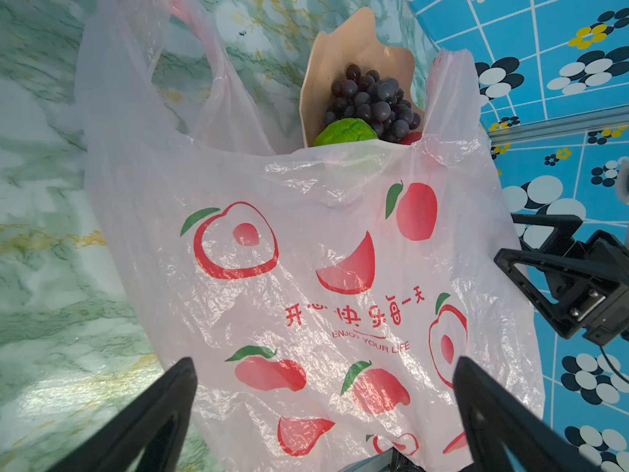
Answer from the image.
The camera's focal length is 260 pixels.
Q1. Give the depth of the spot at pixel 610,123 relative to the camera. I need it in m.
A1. 0.621

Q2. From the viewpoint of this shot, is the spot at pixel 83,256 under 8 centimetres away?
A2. no

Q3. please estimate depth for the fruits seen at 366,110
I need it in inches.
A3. 10.6

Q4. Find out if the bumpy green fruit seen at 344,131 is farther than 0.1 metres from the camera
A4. yes

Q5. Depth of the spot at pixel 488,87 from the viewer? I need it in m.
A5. 0.639

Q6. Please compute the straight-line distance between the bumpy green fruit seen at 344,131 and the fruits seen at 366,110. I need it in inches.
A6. 1.9

